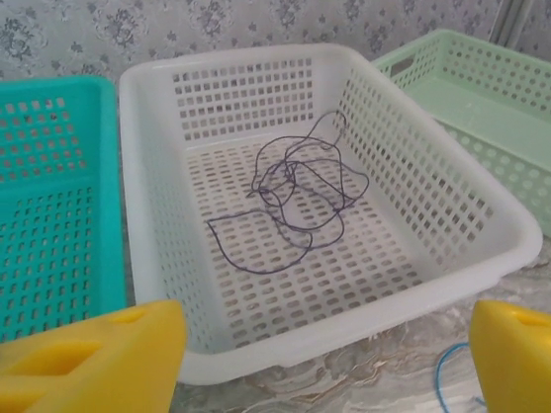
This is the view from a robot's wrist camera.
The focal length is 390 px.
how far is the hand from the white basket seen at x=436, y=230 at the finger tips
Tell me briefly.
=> Close to 0.275 m.
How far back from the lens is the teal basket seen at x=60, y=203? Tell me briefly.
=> Close to 0.386 m.
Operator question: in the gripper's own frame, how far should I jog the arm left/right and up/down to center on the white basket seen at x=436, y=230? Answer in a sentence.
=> The gripper should go 0.100 m right and 0.122 m down.
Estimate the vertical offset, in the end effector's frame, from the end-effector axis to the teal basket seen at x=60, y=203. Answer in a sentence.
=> The gripper's vertical error to the teal basket seen at x=60, y=203, expressed in its own frame, is 0.119 m down.
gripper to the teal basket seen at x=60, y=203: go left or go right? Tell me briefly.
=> From what I can see, left.
